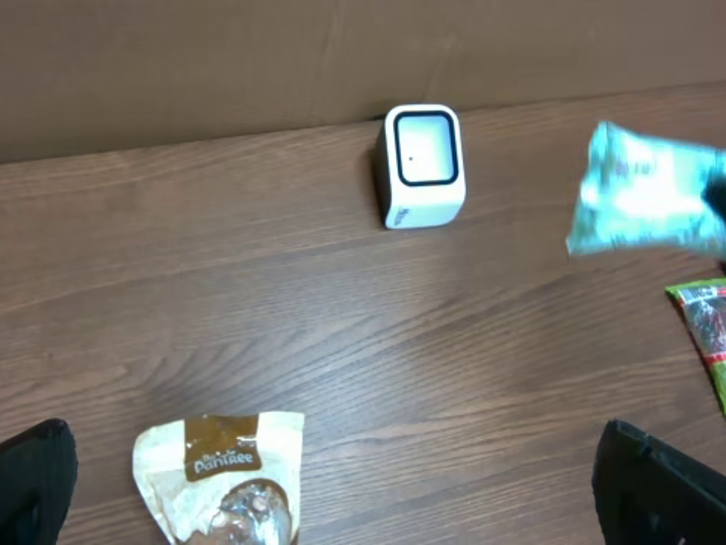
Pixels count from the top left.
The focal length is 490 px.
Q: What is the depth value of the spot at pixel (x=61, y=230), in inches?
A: Looks like 20.3 in.
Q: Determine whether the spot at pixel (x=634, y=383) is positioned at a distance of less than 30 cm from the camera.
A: nope
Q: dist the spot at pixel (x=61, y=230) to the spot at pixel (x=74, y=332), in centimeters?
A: 11.8 cm
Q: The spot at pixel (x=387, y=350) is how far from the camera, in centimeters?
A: I'd estimate 54.9 cm.
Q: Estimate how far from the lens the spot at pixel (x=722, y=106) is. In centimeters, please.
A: Depth: 81.0 cm.
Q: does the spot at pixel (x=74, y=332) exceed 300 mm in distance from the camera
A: yep
